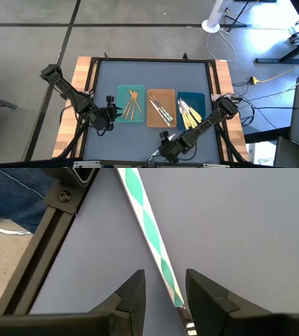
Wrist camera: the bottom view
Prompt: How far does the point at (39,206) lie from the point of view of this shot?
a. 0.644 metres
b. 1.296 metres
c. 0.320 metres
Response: c.

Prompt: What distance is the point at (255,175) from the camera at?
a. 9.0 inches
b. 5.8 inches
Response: b.

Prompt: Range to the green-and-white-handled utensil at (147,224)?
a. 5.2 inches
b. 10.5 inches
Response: a.

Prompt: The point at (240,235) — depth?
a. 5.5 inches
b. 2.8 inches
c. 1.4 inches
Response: a.

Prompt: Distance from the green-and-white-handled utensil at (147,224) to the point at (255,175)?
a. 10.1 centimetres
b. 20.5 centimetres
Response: a.

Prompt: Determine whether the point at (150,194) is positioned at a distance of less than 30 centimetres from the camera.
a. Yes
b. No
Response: a.

